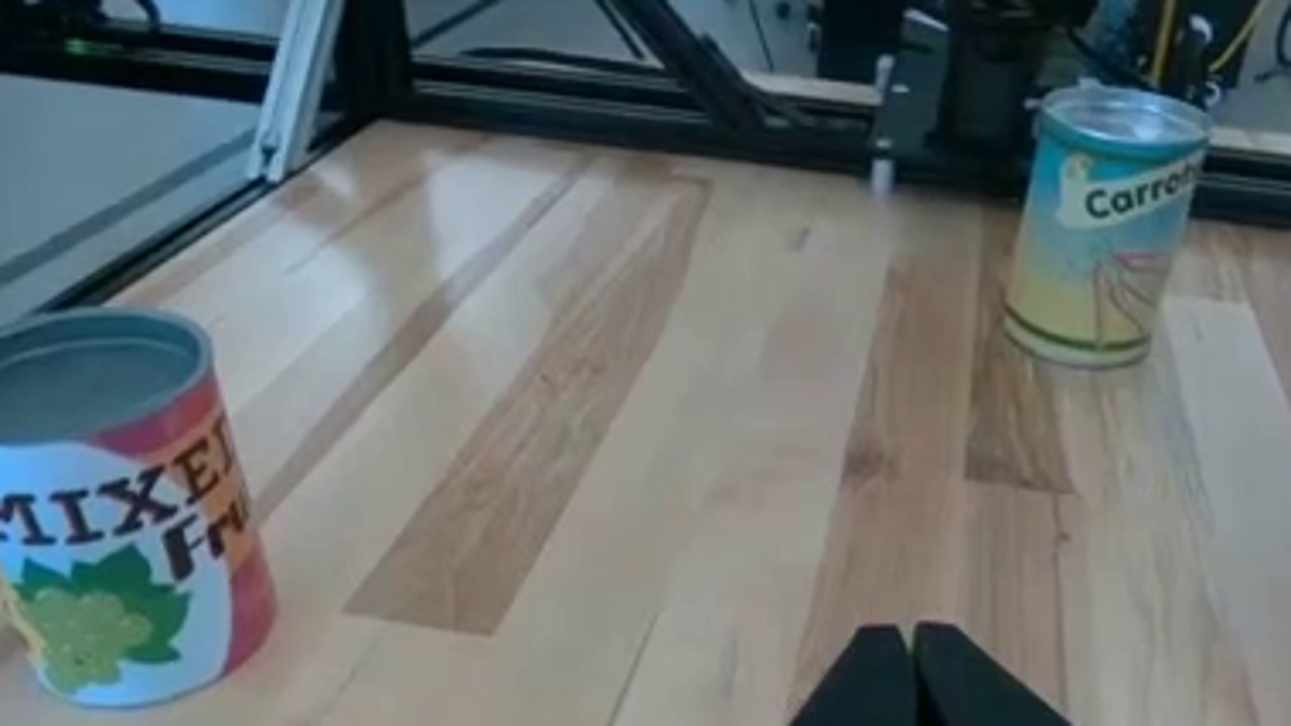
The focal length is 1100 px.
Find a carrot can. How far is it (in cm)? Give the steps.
Pixel: (1098, 226)
Opposite edges: (1064, 359), (1132, 88)
Span in pixels = √((1132 − 1064)² + (359 − 88)²) = 279 px
Actual span ≈ 11.3 cm
Distance = focal length × actual span ÷ span in pixels = 1100 × 11.3 ÷ 279 = 44.6 cm
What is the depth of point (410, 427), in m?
0.40
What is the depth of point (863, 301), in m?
0.51
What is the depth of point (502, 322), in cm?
46.9
